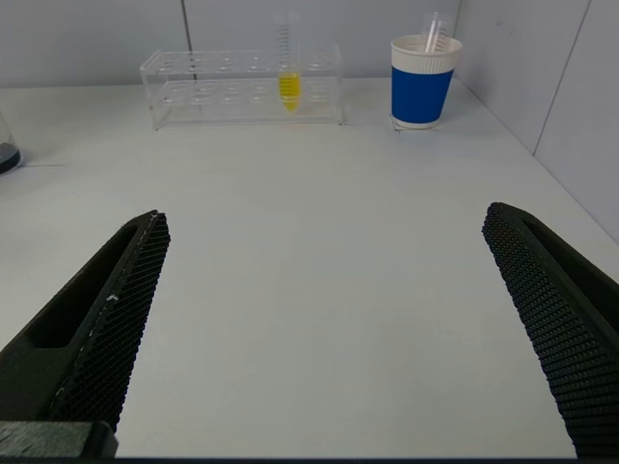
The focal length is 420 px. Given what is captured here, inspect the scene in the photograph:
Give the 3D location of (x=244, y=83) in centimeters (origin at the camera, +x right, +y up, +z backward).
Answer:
(-9.9, 22.6, -63.9)

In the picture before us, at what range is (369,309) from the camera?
0.278 meters

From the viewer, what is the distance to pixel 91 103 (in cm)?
59.0

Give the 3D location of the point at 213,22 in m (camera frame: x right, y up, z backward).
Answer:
(-0.144, 0.313, -0.623)

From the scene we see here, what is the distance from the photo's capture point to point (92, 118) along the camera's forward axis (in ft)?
1.780

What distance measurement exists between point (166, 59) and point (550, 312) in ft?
2.052

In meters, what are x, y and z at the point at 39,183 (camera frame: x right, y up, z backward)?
(-0.274, 0.049, -0.413)

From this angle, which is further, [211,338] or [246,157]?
[246,157]

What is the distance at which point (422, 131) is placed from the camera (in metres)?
0.502

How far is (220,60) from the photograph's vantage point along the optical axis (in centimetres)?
65.6

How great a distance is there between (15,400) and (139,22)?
683 mm

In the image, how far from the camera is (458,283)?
0.299 meters

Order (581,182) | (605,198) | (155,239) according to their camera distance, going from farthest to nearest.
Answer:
(581,182) → (605,198) → (155,239)

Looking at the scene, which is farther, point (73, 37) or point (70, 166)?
point (73, 37)

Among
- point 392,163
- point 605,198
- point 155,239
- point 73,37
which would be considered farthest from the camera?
point 73,37

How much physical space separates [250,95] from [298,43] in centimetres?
15.7

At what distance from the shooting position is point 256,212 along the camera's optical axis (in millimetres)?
369

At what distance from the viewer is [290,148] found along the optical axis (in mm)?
468

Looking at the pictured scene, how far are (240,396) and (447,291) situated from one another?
0.509 feet

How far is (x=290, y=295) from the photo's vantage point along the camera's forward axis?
0.949ft

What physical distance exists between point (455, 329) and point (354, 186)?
18.0 centimetres

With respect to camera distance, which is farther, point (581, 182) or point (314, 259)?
point (581, 182)

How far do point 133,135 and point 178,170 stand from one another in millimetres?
116
